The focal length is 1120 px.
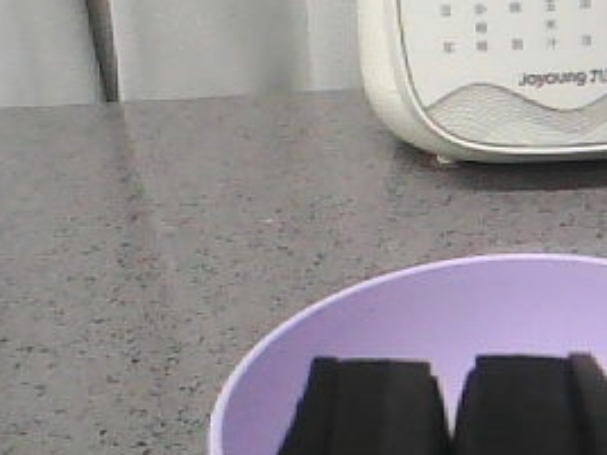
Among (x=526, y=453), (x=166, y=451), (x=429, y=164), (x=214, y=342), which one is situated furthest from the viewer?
(x=429, y=164)

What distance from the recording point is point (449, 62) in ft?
1.576

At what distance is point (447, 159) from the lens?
1.771ft

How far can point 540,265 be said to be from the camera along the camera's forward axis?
312mm

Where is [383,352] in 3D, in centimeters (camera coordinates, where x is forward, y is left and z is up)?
(31.1, -2.2, -3.4)

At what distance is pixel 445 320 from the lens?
12.34 inches

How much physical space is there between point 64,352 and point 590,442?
1.162 feet

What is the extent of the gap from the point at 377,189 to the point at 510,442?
43.7 centimetres

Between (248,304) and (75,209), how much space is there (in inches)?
6.10

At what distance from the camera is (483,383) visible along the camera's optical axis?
10.4 centimetres

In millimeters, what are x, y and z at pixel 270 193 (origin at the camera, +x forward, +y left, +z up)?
(547, 16, 16)

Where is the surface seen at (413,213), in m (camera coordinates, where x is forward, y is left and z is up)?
(0.499, -0.049, 0.006)

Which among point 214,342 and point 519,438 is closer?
point 519,438

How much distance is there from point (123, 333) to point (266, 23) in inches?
12.23

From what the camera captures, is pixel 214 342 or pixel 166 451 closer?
pixel 166 451

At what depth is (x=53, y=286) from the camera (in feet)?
1.590

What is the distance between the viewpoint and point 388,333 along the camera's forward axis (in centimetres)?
31.0

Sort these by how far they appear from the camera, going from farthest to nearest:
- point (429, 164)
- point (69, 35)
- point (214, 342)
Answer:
point (69, 35) → point (429, 164) → point (214, 342)

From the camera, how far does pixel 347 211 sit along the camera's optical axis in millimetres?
513

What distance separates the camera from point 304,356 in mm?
297

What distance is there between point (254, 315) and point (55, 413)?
80 mm

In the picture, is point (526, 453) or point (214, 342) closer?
point (526, 453)

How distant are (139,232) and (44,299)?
0.218 ft
